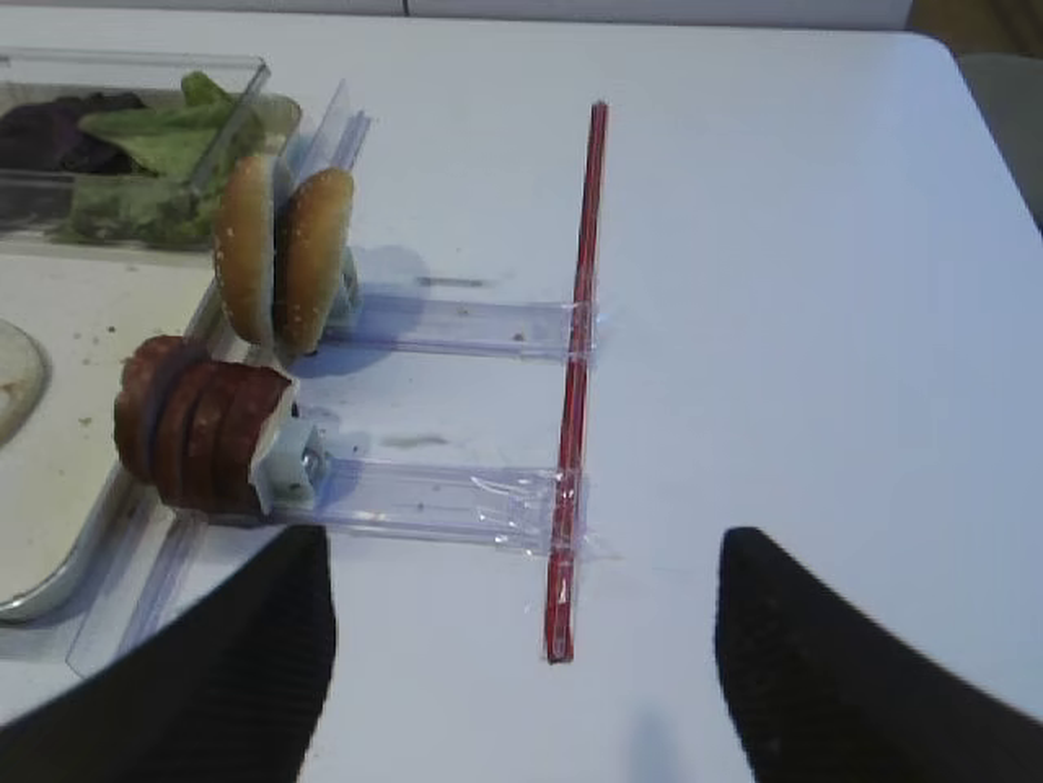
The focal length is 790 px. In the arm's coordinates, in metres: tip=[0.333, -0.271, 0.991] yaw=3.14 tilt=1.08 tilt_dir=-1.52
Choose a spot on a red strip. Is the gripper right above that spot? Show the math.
Red strip: at (571, 452)
Where the gripper would land: below the image
Offset right in the image ≈ 0.005 m
Offset up in the image ≈ 0.161 m
Image right, in the arm's axes = (cos(yaw), sin(yaw)) = (cos(3.14), sin(3.14)) = (-1.000, 0.002)
Image up, in the arm's axes = (-sin(yaw), cos(yaw)) = (-0.002, -1.000)
Move = offset right × image right + offset up × image up = 0.005 × (-1.000, 0.002) + 0.161 × (-0.002, -1.000) = (-0.005, -0.161) m
Goal = tip + move = (0.333, -0.271) + (-0.005, -0.161) = (0.328, -0.432) m
Length of the move = √((-0.005)² + (-0.161)²) = 0.161 m
Lined up (within 0.02 m)? 0.161 ≥ 0.02, so no
